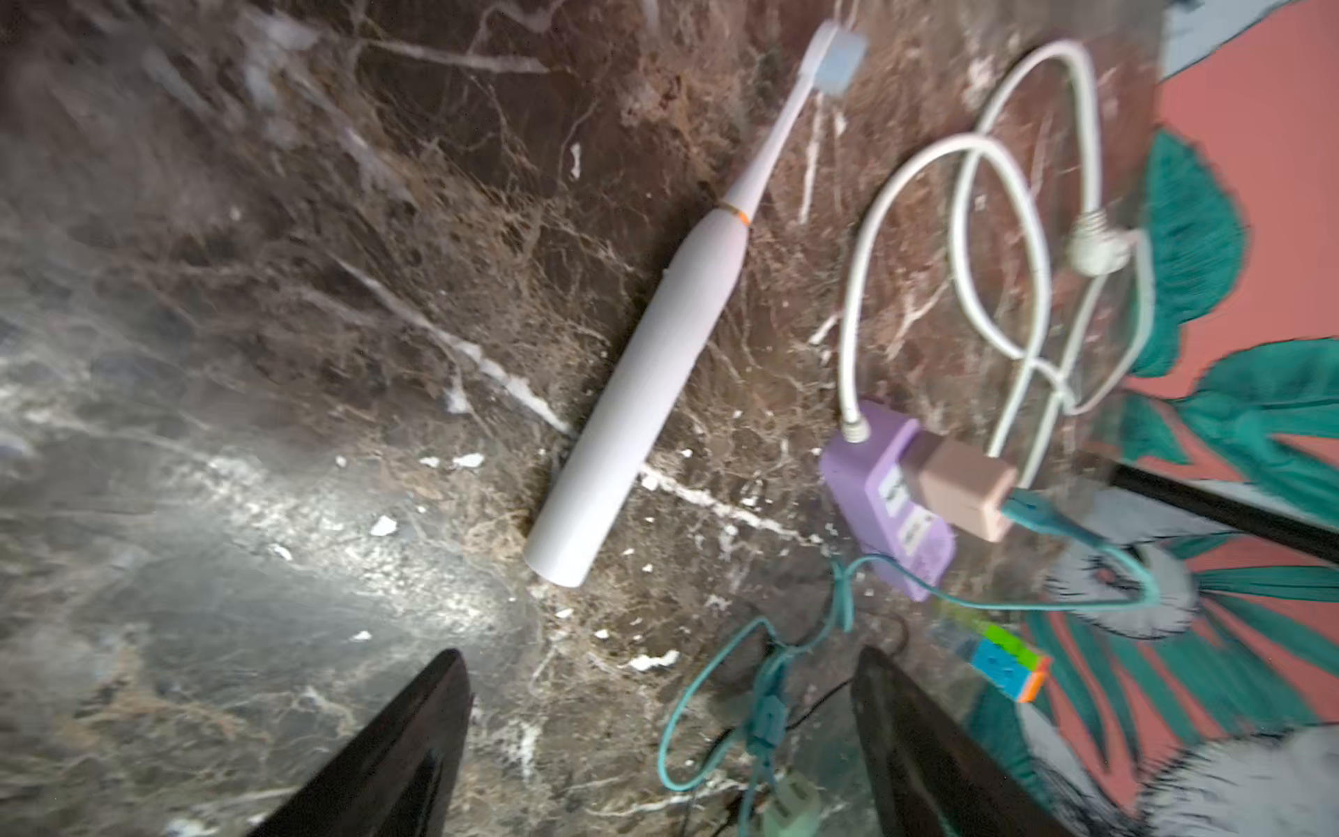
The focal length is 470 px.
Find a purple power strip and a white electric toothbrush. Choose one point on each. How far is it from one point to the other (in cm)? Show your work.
Purple power strip: pixel (899, 530), depth ≈ 28.3 cm
White electric toothbrush: pixel (593, 486), depth ≈ 16.0 cm
Offset in the image plane ≈ 17.4 cm
Depth offset = 28.3 - 16.0 = 12.3 cm
Distance = sqrt(offset in the image plane^2 + depth offset^2) = sqrt(17.4^2 + 12.3^2) = 21.3 cm
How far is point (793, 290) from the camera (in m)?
0.22
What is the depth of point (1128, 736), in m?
0.61
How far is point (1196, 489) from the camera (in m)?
0.70
